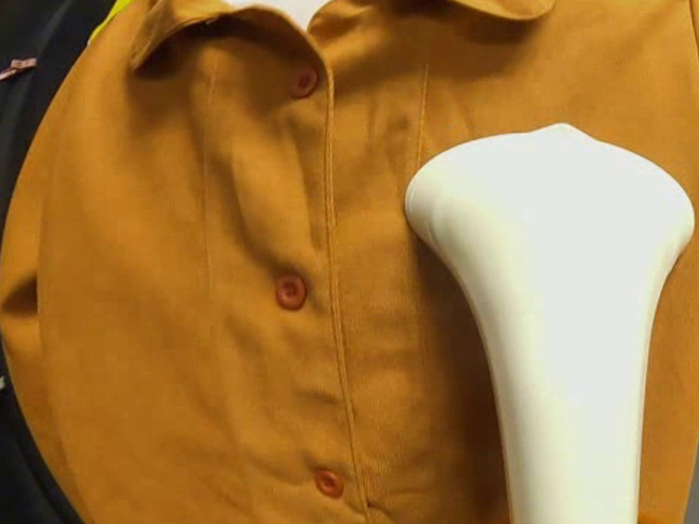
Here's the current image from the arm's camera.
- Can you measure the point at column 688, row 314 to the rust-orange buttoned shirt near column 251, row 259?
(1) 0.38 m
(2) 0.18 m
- (2) 0.18 m
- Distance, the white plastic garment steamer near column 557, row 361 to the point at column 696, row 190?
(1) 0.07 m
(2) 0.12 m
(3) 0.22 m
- (2) 0.12 m
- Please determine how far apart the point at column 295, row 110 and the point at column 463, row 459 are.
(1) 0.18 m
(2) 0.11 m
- (1) 0.18 m
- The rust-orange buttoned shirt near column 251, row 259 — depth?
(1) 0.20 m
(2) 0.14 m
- (1) 0.20 m
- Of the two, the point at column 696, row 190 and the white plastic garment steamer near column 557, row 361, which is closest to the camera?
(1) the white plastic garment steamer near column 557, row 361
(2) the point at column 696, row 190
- (1) the white plastic garment steamer near column 557, row 361
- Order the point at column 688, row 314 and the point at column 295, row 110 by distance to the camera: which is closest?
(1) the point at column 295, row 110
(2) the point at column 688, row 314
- (2) the point at column 688, row 314
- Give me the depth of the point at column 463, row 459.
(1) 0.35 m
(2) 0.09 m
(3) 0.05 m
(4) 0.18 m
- (4) 0.18 m
